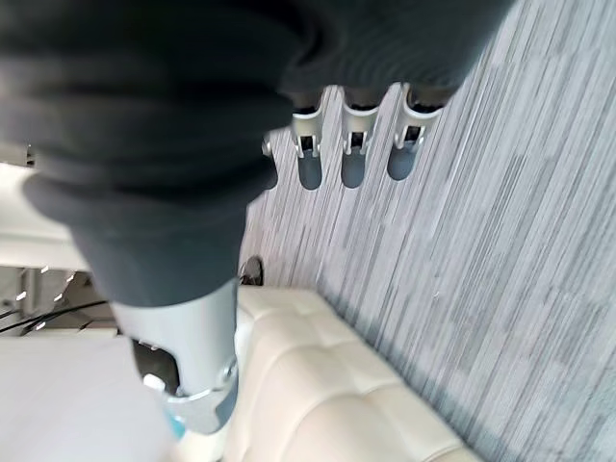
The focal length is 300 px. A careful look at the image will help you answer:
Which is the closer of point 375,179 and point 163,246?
point 163,246

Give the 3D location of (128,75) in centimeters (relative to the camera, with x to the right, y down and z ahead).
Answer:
(-2.3, -2.4, 4.2)

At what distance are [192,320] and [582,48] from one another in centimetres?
90.2

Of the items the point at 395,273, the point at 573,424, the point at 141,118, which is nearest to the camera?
the point at 141,118

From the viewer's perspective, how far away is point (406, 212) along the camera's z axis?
36.61 inches

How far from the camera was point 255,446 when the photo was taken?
735mm

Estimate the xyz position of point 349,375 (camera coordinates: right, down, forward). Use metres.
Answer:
(0.134, 0.311, 0.734)

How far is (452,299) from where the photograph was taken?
774 mm

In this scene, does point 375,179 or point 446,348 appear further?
point 375,179

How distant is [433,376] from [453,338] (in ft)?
0.39

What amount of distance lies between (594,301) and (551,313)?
0.07 metres

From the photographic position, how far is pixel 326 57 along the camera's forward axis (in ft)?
0.21

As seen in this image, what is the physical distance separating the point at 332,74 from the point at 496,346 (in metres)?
0.79

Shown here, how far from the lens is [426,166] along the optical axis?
2.912 ft

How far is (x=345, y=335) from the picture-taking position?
92.4cm

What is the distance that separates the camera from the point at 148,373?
73 millimetres

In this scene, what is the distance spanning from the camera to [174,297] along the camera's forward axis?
61 mm

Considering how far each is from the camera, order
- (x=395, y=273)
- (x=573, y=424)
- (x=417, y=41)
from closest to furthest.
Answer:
(x=417, y=41) → (x=573, y=424) → (x=395, y=273)

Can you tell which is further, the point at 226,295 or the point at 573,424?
the point at 573,424

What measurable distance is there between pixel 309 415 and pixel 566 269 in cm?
57.4

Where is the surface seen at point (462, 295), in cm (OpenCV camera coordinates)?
(41.6, 11.9, 75.5)

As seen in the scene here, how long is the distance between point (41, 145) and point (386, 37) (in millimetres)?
66

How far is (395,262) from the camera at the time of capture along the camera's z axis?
37.20 inches
